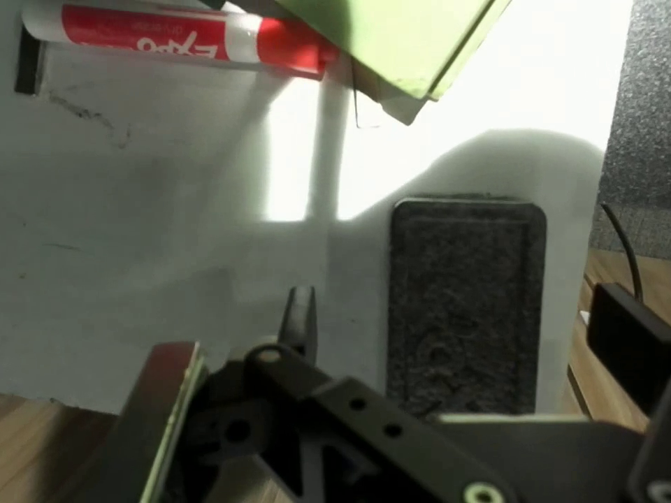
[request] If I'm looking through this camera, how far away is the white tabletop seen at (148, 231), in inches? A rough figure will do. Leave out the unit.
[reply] 9
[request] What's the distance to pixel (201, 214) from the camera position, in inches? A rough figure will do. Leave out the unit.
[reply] 8
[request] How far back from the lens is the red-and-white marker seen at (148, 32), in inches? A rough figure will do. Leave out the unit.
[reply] 8
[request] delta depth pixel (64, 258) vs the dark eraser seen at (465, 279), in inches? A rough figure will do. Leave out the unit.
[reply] 2
